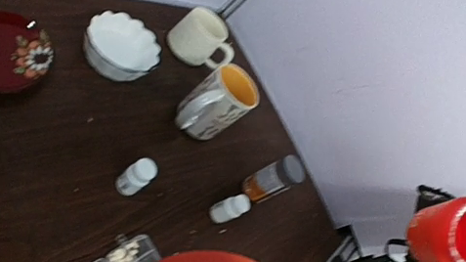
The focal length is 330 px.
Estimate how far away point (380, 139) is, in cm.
71.8
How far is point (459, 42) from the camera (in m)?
0.535
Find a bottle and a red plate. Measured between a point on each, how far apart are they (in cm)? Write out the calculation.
Bottle: pixel (274, 179), depth ≈ 54.9 cm
Red plate: pixel (0, 52), depth ≈ 38.8 cm
Gap across the image ≈ 44.8 cm
Depth gap = 54.9 - 38.8 = 16.1 cm
Straight-line distance = √(gap across the image² + depth gap²) = √(44.8² + 16.1²) = 47.6 cm
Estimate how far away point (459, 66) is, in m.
0.550
